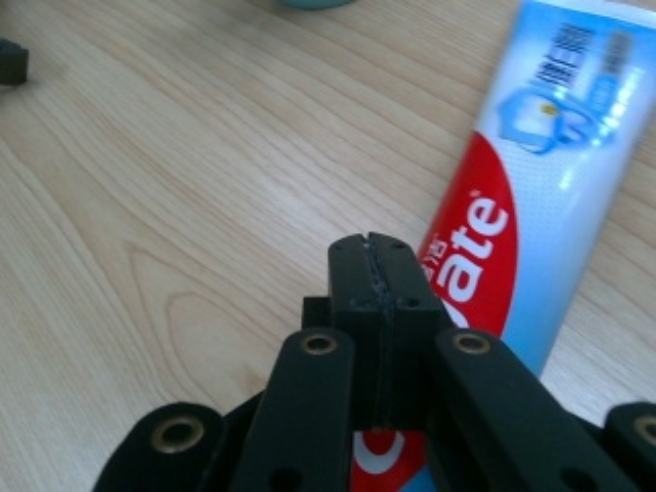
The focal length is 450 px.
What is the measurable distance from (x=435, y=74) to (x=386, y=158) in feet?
0.143

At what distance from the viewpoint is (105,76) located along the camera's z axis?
0.217 meters

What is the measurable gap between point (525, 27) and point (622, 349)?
112 mm

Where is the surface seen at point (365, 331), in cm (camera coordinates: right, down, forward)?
(0.7, 1.5, 7.7)

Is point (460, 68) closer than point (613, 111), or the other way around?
point (613, 111)

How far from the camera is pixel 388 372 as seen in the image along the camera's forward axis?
0.078 m

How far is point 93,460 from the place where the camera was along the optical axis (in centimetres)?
13.8

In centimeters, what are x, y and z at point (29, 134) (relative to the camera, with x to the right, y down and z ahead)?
(-14.2, -5.3, 21.0)

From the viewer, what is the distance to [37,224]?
18.4 cm

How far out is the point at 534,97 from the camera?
13.7 cm

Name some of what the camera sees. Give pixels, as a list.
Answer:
- toothpaste tube [548,175]

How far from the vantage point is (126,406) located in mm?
143

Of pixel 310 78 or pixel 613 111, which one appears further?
pixel 310 78

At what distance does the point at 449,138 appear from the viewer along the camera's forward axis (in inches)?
6.38

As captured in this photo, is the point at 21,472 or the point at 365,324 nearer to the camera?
the point at 365,324

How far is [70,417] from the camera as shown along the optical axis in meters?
0.145

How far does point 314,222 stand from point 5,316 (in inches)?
4.84

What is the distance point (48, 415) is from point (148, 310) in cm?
4.6
